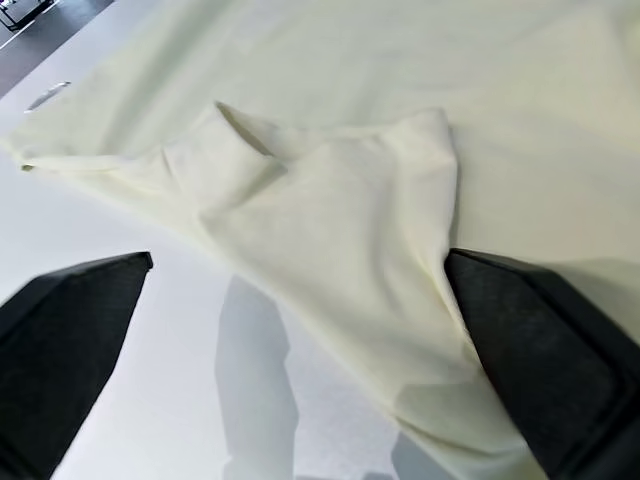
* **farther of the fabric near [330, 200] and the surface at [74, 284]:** The fabric near [330, 200]
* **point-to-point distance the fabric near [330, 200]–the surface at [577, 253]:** 8.4 centimetres
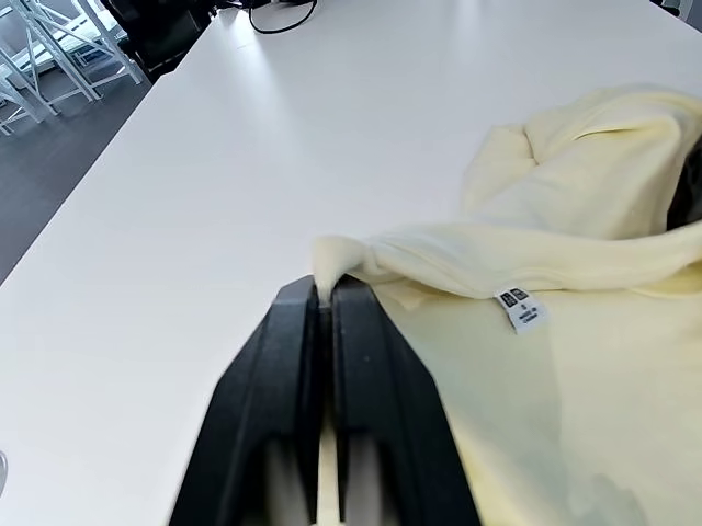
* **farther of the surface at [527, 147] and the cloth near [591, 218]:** The surface at [527, 147]
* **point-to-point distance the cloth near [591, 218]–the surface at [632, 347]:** 7.8 centimetres
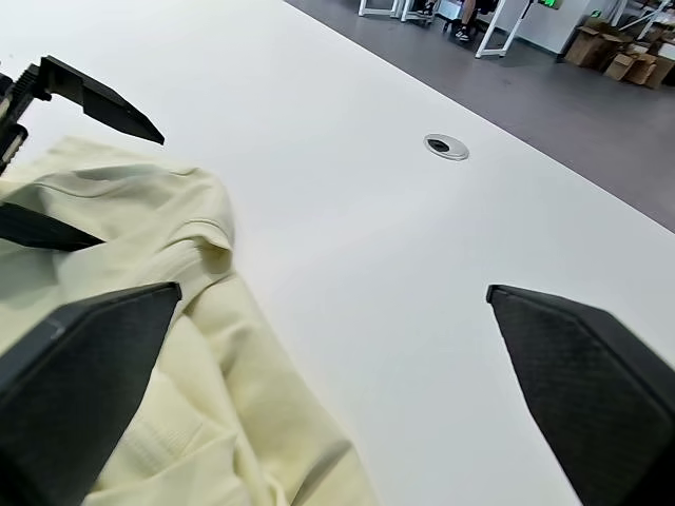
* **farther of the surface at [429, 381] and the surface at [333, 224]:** The surface at [333, 224]
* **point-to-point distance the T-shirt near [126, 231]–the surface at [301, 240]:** 11.8 centimetres
